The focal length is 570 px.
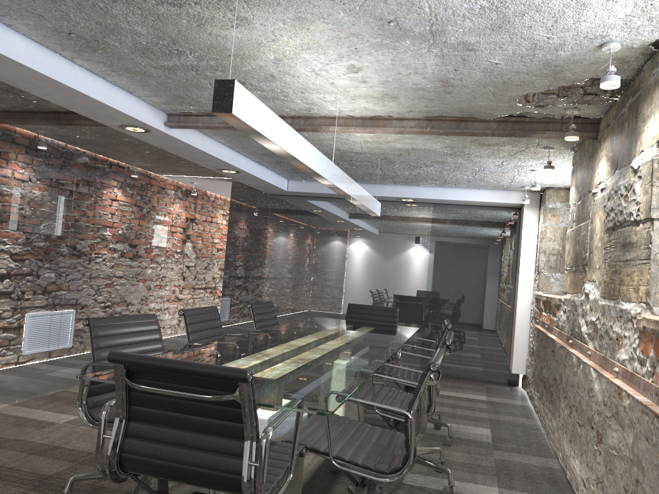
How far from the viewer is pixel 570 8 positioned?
80.7 inches

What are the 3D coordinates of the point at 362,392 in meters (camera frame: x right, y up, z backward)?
(0.19, -0.82, -3.21)

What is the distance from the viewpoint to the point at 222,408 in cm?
174

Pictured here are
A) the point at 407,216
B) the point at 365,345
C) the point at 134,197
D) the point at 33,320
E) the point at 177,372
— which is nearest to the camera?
the point at 177,372

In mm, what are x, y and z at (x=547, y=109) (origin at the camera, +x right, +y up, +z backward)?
(1238, 781, -3242)

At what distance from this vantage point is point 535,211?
611cm

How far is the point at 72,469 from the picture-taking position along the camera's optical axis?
2.95 meters

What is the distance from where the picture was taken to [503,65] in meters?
2.64

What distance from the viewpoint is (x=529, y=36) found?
2.30 meters

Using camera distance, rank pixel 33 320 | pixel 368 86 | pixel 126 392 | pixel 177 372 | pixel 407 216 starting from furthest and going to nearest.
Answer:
pixel 407 216 → pixel 33 320 → pixel 368 86 → pixel 126 392 → pixel 177 372

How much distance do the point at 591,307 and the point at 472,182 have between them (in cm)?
295

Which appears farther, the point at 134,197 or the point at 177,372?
the point at 134,197

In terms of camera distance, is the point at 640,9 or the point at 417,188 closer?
the point at 640,9

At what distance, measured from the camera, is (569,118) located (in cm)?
342

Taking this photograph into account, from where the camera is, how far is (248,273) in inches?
287

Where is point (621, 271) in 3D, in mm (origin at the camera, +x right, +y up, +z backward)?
(1320, -112, -2582)

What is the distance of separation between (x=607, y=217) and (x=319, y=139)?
2294 millimetres

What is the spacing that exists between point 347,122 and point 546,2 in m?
1.88

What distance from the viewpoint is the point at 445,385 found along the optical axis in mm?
6088

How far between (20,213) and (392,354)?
279 cm

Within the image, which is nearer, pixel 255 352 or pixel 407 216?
pixel 255 352

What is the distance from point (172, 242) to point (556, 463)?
418 centimetres

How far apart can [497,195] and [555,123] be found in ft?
9.15
